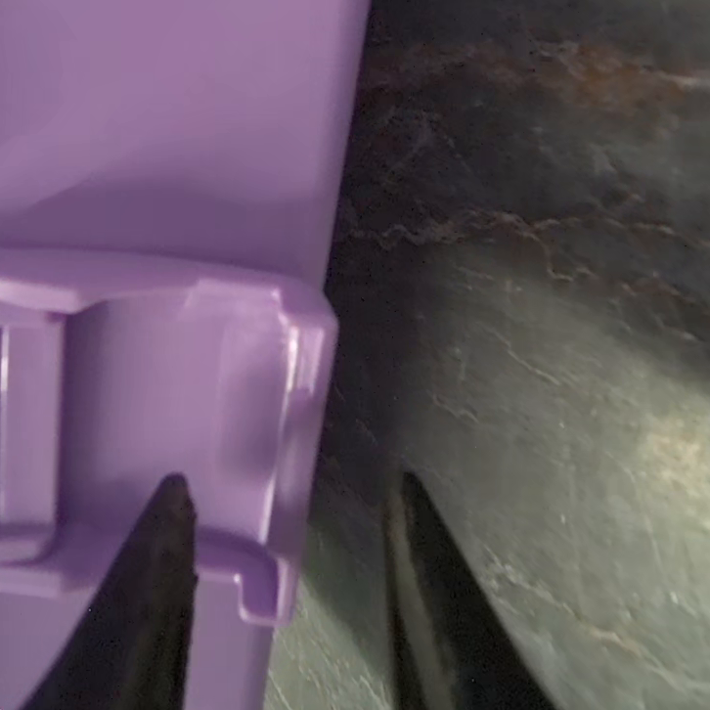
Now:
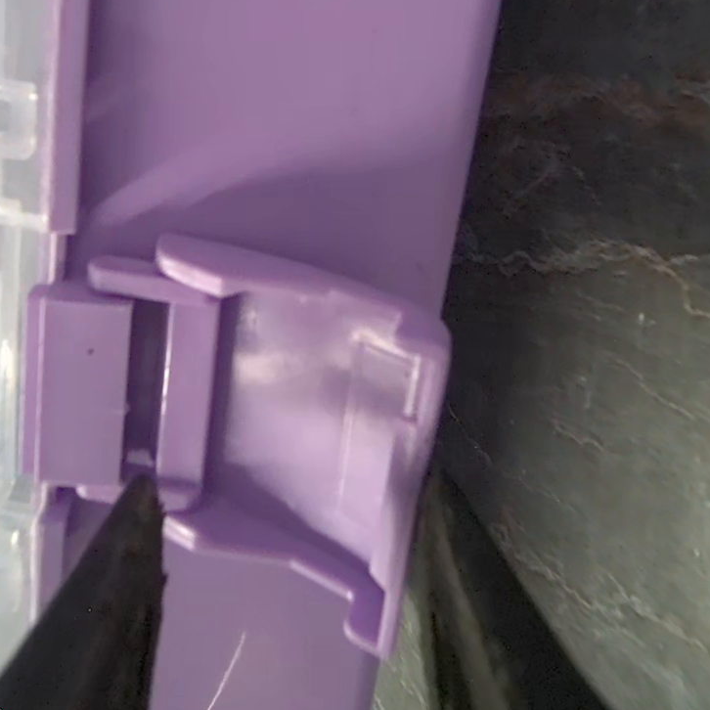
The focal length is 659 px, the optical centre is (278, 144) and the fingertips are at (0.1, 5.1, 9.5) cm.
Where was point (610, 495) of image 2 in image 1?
[485, 465]
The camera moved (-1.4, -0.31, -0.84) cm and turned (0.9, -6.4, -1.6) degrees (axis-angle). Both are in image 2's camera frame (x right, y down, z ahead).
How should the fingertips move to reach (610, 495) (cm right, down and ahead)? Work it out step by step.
Match in image 1: (485, 465)
Lens distortion: small
With the camera's turn undone = (485, 465) rotated by (-0.9, 6.4, 1.6) degrees = (561, 499)
Parallax in x = 561 - 610 = -49 px
Pixels from centre = 561 - 278 = 283 px
Depth = (focal length × move right - pixels from centre × move ahead) / parallax = (659 × (-1.4) - 283 × (-0.84)) / (-49) = (-922.6 - (-237.72)) / (-49) = -684.88 / (-49) = 14.0 cm
Right of the camera ≈ 7.1 cm
Down from the camera ≈ 7.0 cm
Offset = (right, down, depth) - fingertips = (7.1, 7.0, 14.0) - (0.1, 5.1, 9.5) = (7.0, 1.9, 4.5) cm
Between the fingers? no
